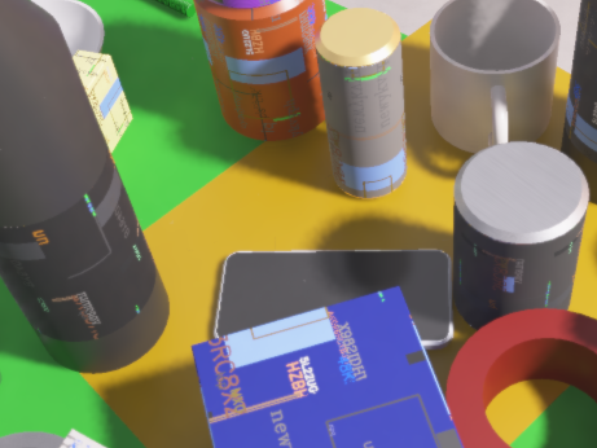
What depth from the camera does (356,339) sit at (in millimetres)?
534

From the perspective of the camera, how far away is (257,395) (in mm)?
520

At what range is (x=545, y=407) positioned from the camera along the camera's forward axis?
585mm

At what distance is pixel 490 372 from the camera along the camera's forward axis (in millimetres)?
557

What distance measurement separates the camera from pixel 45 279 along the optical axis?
55.2 centimetres

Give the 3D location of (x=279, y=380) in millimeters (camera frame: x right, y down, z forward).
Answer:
(-10, 83, 524)

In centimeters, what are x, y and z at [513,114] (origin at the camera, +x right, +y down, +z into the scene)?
(14.8, -7.5, 67.9)

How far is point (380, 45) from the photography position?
1.960ft

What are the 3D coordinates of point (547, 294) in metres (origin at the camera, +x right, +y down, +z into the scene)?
(0.145, 0.041, 0.573)

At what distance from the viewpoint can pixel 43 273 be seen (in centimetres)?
54.8

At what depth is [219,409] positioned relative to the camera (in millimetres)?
517

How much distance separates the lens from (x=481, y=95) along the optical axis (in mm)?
666
